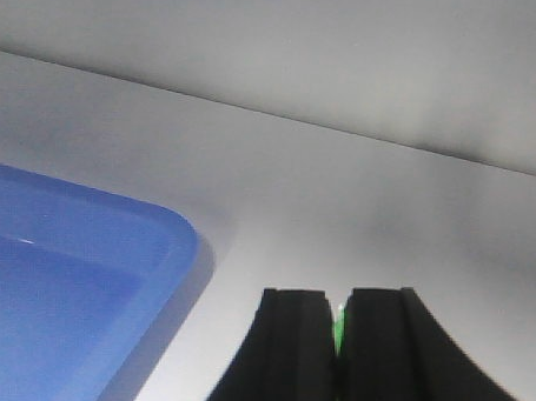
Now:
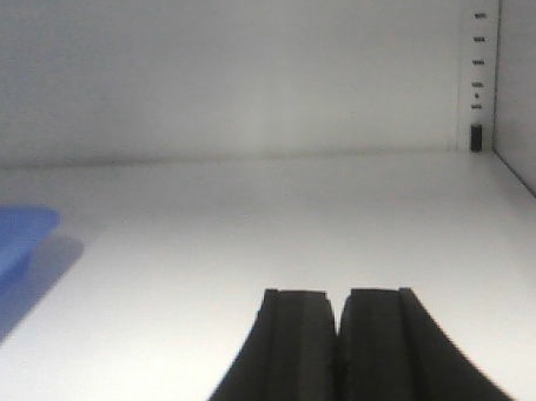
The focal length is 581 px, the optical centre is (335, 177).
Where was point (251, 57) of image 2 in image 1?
[439, 31]
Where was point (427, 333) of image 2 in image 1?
on the gripper
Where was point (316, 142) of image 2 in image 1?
[483, 146]
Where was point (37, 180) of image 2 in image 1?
[171, 122]
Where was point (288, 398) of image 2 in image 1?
on the gripper
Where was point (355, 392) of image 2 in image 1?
on the gripper
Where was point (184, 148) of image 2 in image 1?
[330, 112]
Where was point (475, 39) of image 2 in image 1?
out of view
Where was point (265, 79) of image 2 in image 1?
[447, 61]
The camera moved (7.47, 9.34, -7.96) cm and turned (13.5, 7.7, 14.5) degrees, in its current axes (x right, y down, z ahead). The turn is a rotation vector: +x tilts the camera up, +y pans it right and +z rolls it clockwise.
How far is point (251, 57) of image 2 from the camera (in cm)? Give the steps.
Match in image 1: (439, 31)
Lens distortion: small
With the camera's turn undone = (439, 31) rotated by (-13.5, -7.7, -14.5) degrees = (337, 160)
Shift in y = 160 − 57 = 103 px
Pixels from centre = 160 − 177 = -17 px
Depth = (focal length × move down − pixels from centre × move ahead) ÷ shift = (581 × 9.34 − (-17) × (-7.96)) ÷ 103 = (5426.54 − 135.32) ÷ 103 = 5291.22 ÷ 103 = 51.4 cm
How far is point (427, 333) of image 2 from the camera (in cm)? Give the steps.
Match in image 1: it moves with the camera, so can't triangulate
Depth ≈ 9.6 cm
